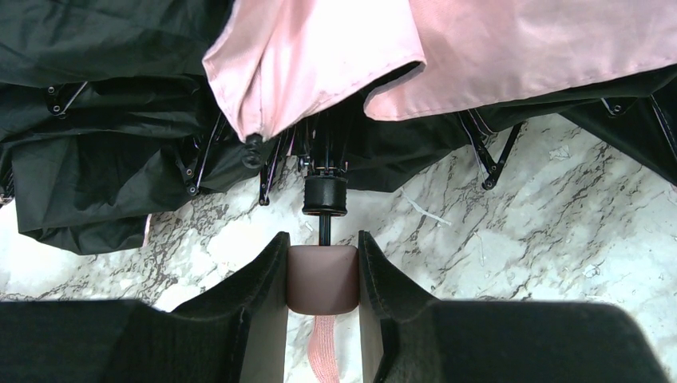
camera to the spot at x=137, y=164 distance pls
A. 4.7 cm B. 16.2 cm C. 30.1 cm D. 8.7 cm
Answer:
B. 16.2 cm
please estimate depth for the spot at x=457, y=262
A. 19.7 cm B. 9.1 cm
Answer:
A. 19.7 cm
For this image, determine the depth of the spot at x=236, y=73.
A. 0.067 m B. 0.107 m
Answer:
B. 0.107 m
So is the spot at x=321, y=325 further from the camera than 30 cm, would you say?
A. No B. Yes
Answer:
A. No
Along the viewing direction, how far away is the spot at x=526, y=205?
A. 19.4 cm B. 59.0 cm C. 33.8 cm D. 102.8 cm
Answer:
A. 19.4 cm
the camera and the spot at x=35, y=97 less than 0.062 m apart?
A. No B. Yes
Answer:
A. No
